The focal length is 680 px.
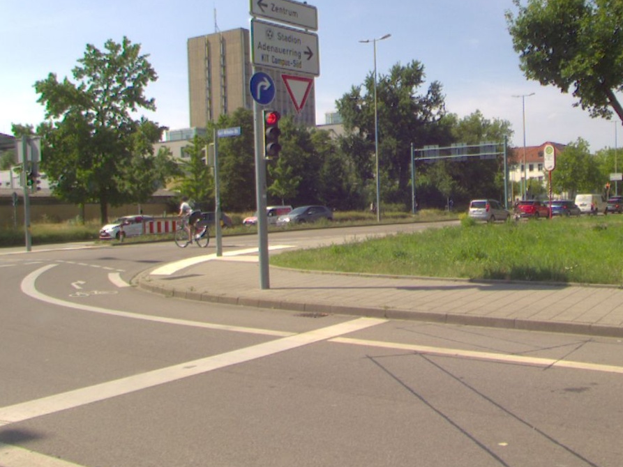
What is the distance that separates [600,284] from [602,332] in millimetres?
3127

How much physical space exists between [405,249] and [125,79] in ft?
147

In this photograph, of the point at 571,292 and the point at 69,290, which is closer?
the point at 571,292

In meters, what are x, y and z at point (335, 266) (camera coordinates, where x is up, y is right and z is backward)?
(-0.68, 0.56, -14.93)

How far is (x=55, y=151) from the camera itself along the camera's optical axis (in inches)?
2172

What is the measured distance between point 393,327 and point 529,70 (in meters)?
19.8

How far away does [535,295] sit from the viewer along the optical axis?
34.6 feet

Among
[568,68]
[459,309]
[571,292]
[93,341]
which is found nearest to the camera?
[93,341]

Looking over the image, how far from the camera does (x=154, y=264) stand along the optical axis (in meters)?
18.8

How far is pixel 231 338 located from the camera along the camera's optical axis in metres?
8.76

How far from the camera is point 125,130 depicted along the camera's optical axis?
5784 cm

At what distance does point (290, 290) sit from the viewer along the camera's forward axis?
12.4m

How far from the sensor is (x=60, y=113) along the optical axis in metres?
56.5

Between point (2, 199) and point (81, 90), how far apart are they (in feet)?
31.9

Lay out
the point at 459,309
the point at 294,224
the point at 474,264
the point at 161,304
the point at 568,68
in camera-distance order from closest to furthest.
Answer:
the point at 459,309
the point at 161,304
the point at 474,264
the point at 568,68
the point at 294,224

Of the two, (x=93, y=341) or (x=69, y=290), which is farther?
(x=69, y=290)

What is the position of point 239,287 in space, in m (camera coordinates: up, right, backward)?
(-0.98, -1.32, -13.16)

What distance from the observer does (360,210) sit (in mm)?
78110

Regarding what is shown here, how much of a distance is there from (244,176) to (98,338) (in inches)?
2410

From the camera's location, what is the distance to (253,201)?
80.8 m

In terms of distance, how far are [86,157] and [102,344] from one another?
47856mm

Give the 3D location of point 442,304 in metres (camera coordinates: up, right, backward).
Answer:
(-1.03, 1.98, -10.12)
